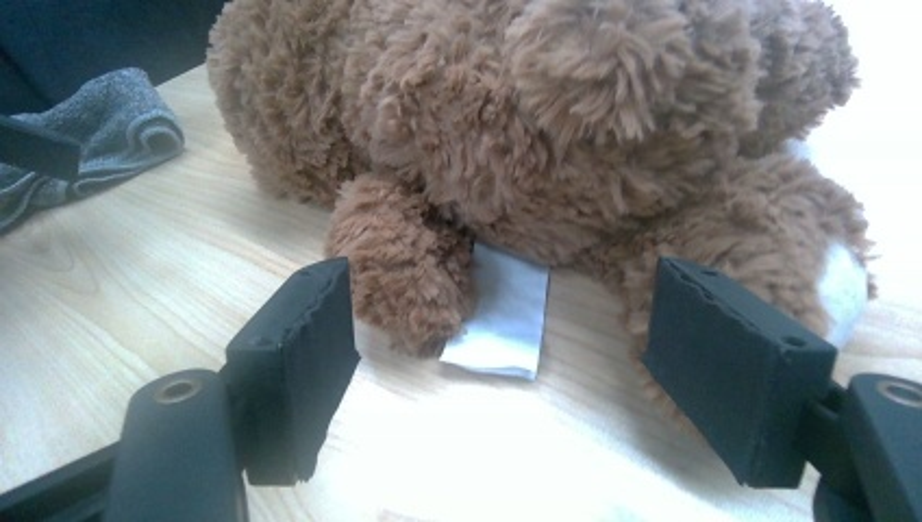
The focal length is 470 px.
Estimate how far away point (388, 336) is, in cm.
19.6
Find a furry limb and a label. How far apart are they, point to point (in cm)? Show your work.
Furry limb: at (396, 279), depth ≈ 17.3 cm
Label: at (501, 312), depth ≈ 18.7 cm
Offset across the image ≈ 4.2 cm
Depth offset = 18.7 − 17.3 = 1.4 cm
Straight-line distance = √(offset across the image² + depth offset²) = √(4.2² + 1.4²) = 4.4 cm
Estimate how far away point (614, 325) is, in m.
0.18
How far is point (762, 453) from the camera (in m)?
0.07
